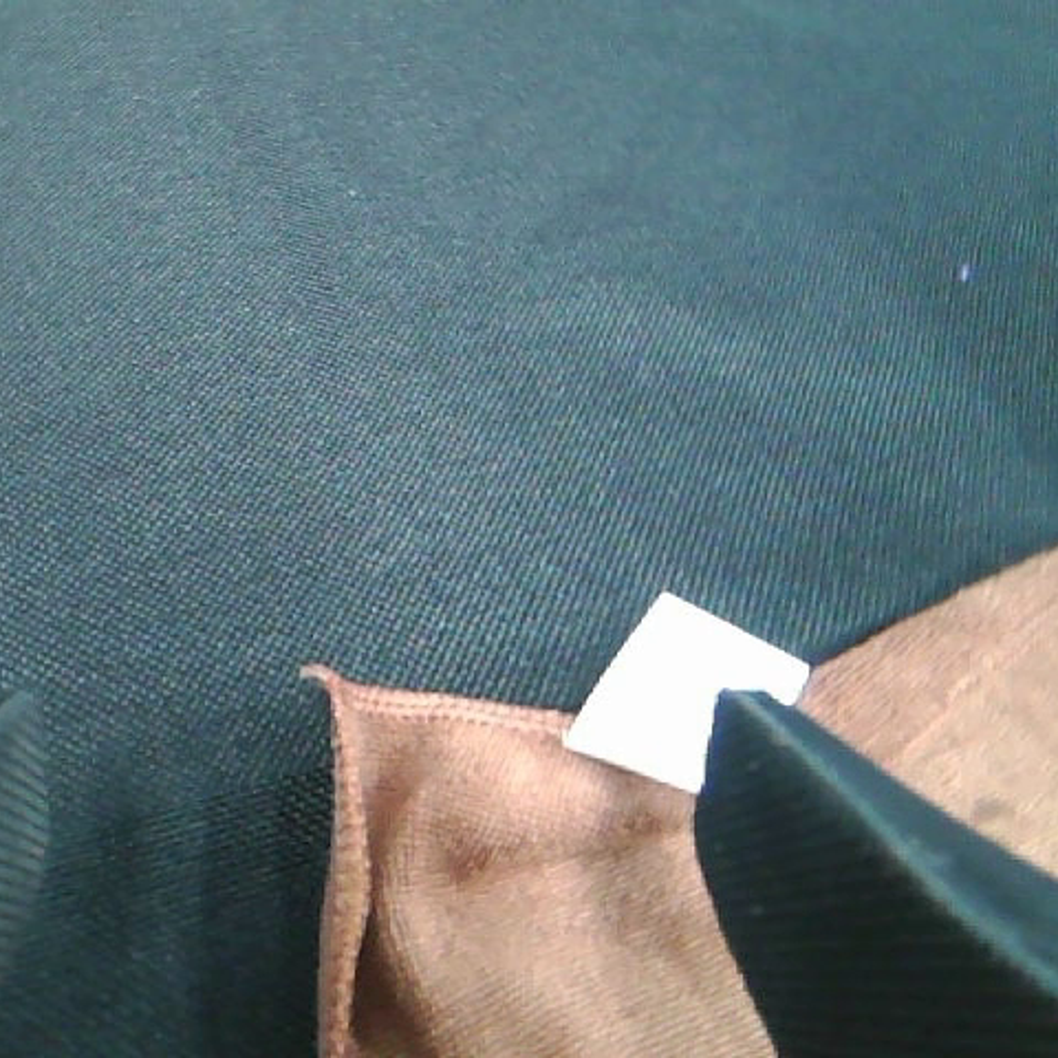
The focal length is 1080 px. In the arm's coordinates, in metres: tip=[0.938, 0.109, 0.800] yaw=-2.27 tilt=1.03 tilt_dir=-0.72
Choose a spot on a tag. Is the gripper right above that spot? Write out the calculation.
Tag: at (686, 691)
Where the gripper would land: (352, 895)
Gap right in the image ≈ 0.058 m
Gap up in the image ≈ 0.040 m
Image right, in the arm's axes = (cos(yaw), sin(yaw)) = (cos(-2.27), sin(-2.27)) = (-0.644, -0.765)
Image up, in the arm's axes = (-sin(yaw), cos(yaw)) = (0.765, -0.644)
Move = gap right × image right + gap up × image up = 0.058 × (-0.644, -0.765) + 0.040 × (0.765, -0.644) = (-0.007, -0.070) m
Goal = tip + move = (0.938, 0.109) + (-0.007, -0.070) = (0.931, 0.039) m
Distance to move = √((-0.007)² + (-0.070)²) = 0.070 m
Lined up (within 0.02 m)? 0.070 ≥ 0.02, so no
